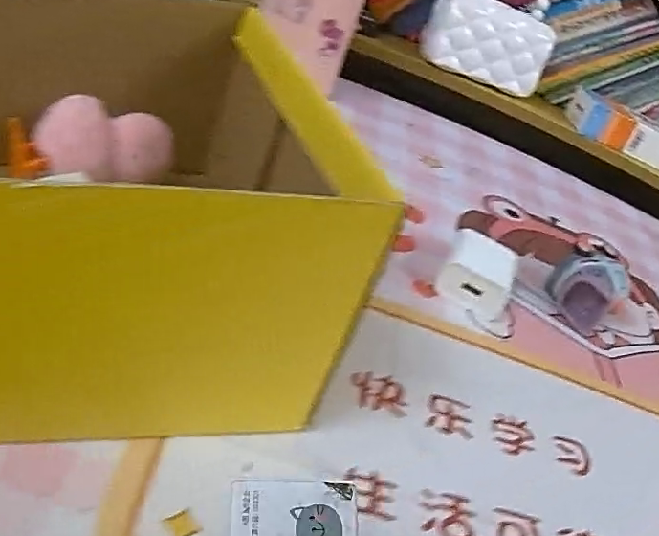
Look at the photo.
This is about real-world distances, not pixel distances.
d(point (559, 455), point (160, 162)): 27cm.
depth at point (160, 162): 39cm.
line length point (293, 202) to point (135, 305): 6cm.
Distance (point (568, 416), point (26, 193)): 32cm.
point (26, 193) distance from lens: 19cm.
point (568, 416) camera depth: 39cm.
